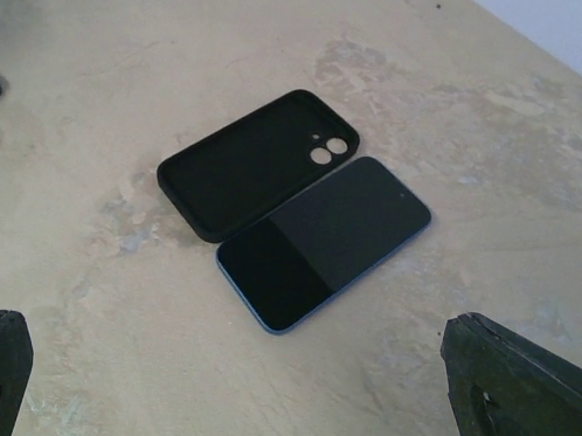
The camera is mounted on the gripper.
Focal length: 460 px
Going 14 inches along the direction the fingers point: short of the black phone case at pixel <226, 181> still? Nope
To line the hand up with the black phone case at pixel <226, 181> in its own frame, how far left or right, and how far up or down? Shift 0.3 inches left and 3.0 inches down.
